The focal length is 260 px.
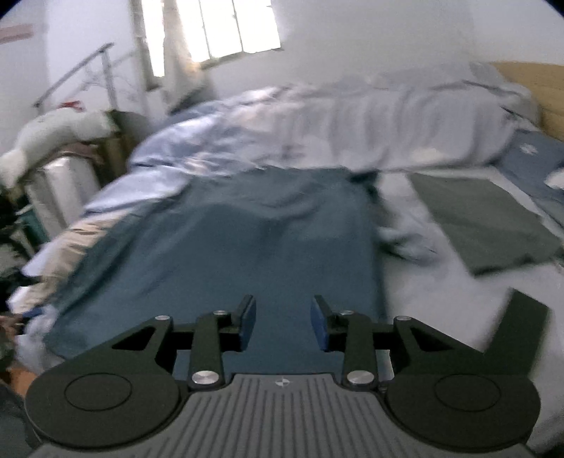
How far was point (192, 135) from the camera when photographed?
1.062 m

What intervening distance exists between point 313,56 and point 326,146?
0.732 m

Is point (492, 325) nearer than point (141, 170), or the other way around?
point (492, 325)

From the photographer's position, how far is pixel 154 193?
0.878 metres

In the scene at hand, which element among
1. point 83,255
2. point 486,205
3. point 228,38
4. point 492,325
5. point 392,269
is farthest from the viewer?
point 228,38

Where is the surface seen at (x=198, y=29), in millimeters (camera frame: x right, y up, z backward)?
(-505, 1284, -1181)

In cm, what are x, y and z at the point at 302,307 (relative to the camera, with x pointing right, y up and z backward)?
(2.6, -8.3, -30.9)

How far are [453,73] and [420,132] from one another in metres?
0.492

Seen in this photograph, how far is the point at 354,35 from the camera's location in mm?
1041

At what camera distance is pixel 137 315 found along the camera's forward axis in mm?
355

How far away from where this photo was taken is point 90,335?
0.328 m

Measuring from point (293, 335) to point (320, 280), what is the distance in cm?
8.4

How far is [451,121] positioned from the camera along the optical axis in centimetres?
69.0

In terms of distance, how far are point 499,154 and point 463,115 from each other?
182 millimetres

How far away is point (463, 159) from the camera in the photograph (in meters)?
0.643

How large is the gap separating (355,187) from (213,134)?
763mm

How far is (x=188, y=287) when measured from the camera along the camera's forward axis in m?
0.380

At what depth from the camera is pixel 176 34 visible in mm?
1076

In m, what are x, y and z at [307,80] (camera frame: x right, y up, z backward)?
(0.143, 0.846, -1.231)

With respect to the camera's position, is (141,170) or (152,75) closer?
(141,170)

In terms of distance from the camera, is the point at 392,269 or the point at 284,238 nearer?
the point at 392,269

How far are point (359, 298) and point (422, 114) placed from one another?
0.789 meters

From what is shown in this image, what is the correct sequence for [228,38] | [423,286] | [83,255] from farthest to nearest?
1. [228,38]
2. [83,255]
3. [423,286]
